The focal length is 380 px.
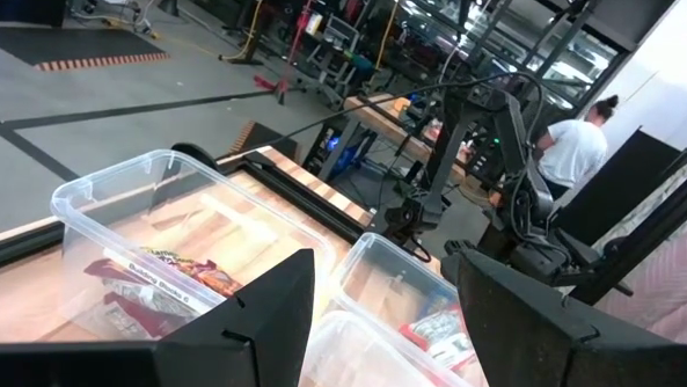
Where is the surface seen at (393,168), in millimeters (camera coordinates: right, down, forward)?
(432, -215, 3255)

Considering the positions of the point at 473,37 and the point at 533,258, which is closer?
the point at 533,258

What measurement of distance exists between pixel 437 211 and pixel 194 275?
494mm

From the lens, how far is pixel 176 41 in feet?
13.059

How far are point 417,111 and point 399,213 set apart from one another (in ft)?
4.359

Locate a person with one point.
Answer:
[579,146]

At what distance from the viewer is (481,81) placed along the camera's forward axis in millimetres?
684

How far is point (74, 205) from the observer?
345 millimetres

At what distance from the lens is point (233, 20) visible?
4.786m

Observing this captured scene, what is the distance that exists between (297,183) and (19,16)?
3.081 metres

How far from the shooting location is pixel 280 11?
14.456 feet

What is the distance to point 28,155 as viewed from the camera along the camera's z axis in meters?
1.703

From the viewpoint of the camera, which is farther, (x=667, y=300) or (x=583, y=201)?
(x=583, y=201)

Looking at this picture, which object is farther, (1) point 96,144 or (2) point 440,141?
(1) point 96,144

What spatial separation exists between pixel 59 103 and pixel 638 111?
17.276ft

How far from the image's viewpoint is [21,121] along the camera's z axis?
1.863m

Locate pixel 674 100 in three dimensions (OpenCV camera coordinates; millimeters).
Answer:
(3511, -989, 3880)

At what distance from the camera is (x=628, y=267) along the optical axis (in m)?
0.651
